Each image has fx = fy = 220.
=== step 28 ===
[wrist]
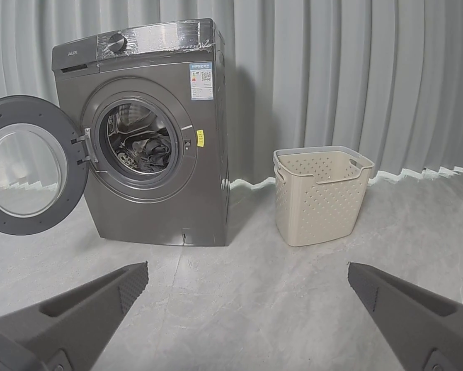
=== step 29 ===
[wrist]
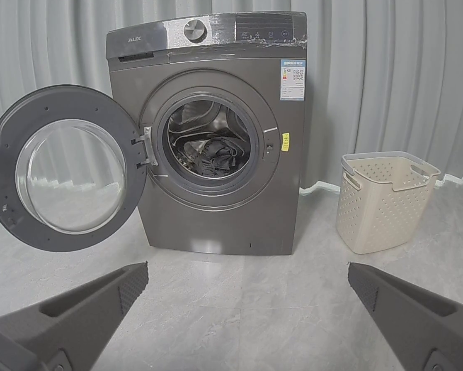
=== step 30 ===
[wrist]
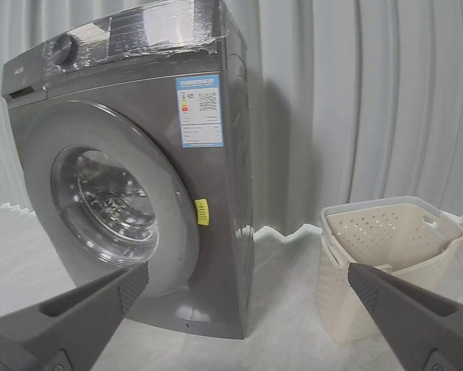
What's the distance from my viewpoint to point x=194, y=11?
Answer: roughly 24.5 centimetres
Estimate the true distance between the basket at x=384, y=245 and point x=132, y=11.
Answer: roughly 94.2 centimetres
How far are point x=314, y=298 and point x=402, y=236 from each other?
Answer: roughly 37.7 centimetres
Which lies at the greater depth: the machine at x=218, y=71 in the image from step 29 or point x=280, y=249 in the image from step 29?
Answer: point x=280, y=249 in the image from step 29
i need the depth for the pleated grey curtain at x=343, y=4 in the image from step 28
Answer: roughly 82.0 centimetres
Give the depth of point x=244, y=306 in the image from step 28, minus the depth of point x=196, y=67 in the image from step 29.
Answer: 13.7 centimetres
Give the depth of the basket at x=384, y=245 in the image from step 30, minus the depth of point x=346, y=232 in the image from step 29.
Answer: -18.0 centimetres
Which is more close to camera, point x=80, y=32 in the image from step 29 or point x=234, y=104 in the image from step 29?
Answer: point x=234, y=104 in the image from step 29
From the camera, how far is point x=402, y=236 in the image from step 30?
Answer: roughly 62.3 centimetres
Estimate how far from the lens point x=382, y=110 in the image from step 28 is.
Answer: roughly 109.0 centimetres
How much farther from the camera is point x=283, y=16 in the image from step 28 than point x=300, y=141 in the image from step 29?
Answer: 29.7 centimetres
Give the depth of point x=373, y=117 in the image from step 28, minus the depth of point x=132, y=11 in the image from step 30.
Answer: 86.7 centimetres
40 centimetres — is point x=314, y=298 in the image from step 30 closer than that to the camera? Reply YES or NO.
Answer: NO
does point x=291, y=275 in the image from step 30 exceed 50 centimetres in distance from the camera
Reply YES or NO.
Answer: YES
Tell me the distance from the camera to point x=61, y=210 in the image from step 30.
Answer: roughly 48.0 centimetres
